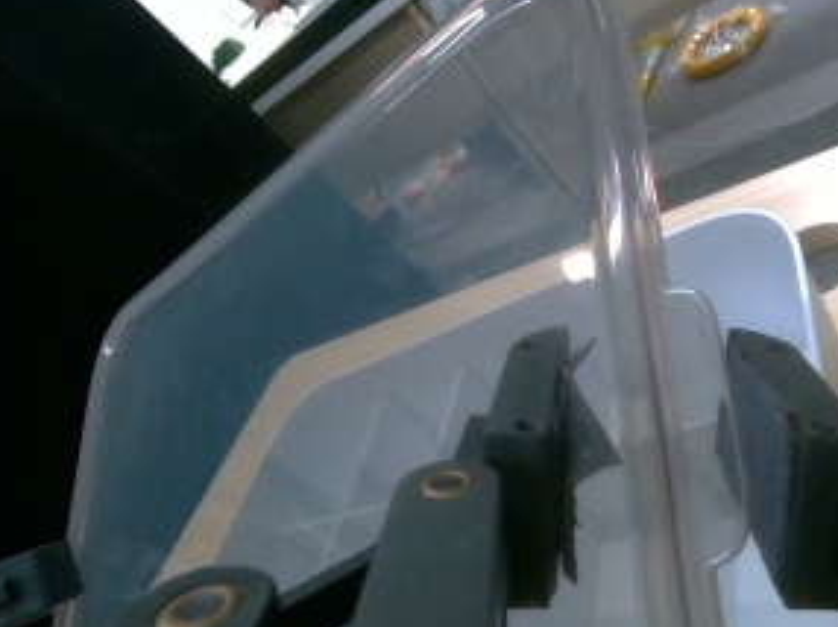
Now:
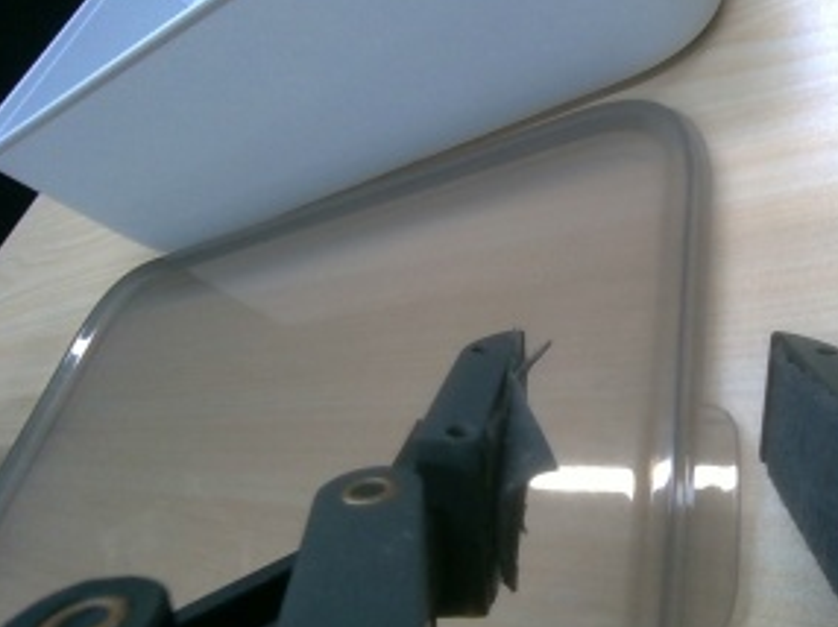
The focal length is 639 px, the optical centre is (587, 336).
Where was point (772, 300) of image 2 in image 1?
out of view
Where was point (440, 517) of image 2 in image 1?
on the gripper
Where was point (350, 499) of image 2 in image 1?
on the gripper
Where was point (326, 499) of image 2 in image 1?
on the gripper
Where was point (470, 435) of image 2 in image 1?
on the gripper
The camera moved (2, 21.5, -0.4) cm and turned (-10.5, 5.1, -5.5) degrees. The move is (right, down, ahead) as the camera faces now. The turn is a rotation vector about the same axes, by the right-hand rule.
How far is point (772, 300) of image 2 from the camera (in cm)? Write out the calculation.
In image 1: out of view, so can't triangulate
Depth by eye ≈ 14.7 cm
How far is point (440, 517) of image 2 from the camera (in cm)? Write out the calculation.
In image 1: it moves with the camera, so can't triangulate
Depth by eye ≈ 7.1 cm
